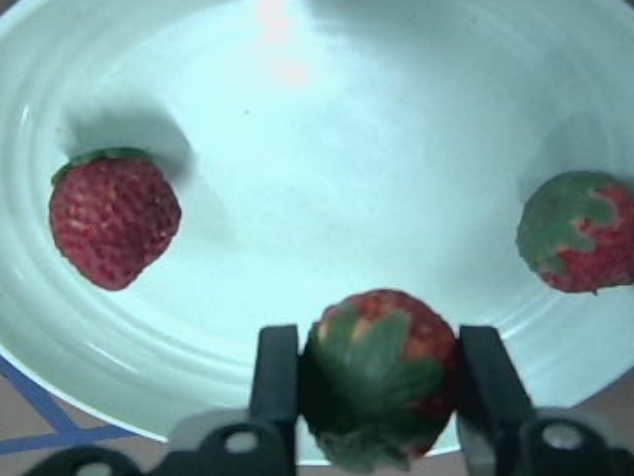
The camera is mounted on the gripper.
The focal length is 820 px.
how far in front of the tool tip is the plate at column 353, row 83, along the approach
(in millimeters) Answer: approximately 45 millimeters
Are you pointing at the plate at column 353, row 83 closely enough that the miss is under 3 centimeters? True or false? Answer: false
